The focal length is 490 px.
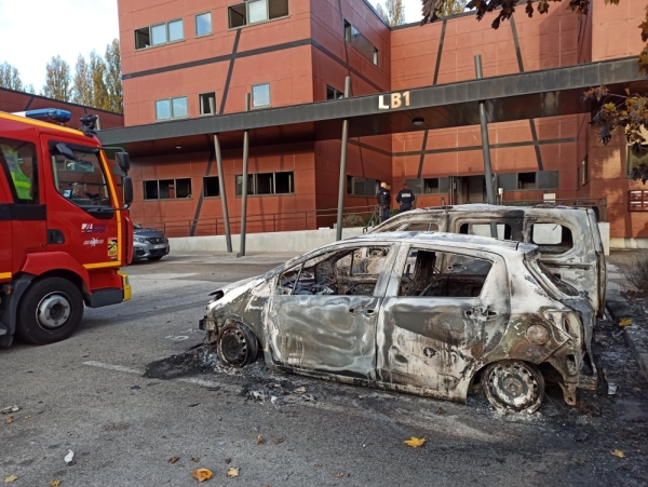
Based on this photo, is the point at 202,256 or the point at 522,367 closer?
the point at 522,367

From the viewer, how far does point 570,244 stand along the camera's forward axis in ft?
19.3

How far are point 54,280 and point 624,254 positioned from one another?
15067mm

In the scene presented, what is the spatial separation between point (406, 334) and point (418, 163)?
2424 cm

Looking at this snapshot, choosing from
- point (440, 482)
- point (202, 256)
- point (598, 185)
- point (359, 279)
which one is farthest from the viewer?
point (202, 256)

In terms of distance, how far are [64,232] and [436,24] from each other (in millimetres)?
25048

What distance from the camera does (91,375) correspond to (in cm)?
521

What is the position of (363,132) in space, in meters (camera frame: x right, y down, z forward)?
(1.49, -4.21, 18.52)

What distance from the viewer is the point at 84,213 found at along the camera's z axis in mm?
6750

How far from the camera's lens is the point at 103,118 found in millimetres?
31031

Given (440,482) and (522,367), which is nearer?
(440,482)

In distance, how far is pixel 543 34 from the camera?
2417cm

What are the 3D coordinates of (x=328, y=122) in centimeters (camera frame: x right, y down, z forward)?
(17, -414, 1675)

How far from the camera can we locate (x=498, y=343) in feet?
12.6

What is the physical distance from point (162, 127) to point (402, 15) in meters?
26.8

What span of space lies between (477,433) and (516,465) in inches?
18.8

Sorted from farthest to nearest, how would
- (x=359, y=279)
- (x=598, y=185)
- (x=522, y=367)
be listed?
(x=598, y=185), (x=359, y=279), (x=522, y=367)

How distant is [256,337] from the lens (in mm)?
5016

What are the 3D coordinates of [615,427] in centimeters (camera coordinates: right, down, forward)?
(223, 141, 375)

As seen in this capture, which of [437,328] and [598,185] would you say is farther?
[598,185]

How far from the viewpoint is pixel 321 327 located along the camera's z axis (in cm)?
453

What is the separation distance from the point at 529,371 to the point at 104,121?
32.8 m

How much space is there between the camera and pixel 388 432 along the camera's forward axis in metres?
3.73
